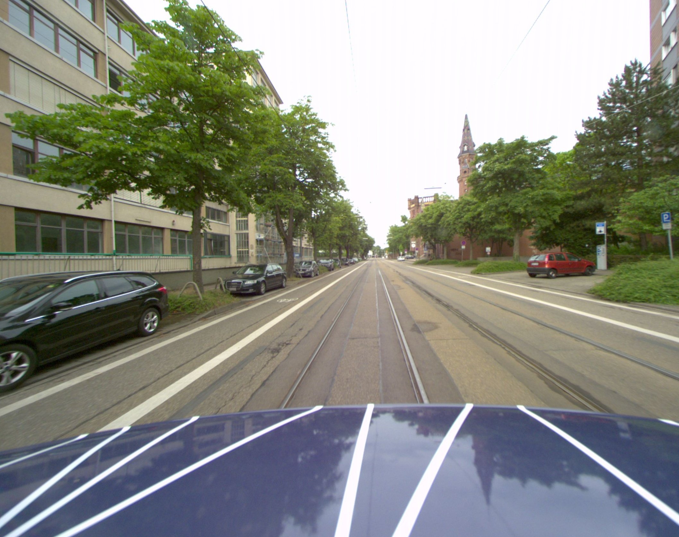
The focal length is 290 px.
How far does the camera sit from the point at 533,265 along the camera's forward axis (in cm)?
1543

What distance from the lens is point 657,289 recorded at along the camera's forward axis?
24.6 feet

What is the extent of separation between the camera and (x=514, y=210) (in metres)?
20.2

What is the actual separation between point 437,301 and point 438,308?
1375mm

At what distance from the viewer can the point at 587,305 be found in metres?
8.08

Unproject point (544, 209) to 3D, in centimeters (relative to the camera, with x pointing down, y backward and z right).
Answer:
(-451, -2053, 1579)

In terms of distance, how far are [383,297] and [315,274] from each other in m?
14.8

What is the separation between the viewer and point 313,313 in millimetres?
8953

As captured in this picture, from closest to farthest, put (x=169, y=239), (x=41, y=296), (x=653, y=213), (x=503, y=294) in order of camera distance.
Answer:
(x=41, y=296) < (x=503, y=294) < (x=653, y=213) < (x=169, y=239)

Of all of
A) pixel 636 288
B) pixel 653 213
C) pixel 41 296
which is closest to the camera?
pixel 41 296

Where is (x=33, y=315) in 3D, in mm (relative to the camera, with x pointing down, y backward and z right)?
(699, -5031, -4572)

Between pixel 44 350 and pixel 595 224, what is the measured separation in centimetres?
2563

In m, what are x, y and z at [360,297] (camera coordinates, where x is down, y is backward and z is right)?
(1.15, -11.68, 0.95)

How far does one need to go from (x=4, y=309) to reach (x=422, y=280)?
16215 mm

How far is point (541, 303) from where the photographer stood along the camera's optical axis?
8597 millimetres

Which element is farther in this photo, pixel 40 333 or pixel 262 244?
pixel 262 244

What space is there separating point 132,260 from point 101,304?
21886 millimetres

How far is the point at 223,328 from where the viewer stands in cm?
798

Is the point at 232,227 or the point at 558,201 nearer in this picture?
the point at 558,201

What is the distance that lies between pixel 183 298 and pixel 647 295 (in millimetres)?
14068

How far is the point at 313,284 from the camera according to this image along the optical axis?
1919 centimetres

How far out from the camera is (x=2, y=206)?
55.2 ft

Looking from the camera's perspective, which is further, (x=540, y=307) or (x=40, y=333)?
(x=540, y=307)
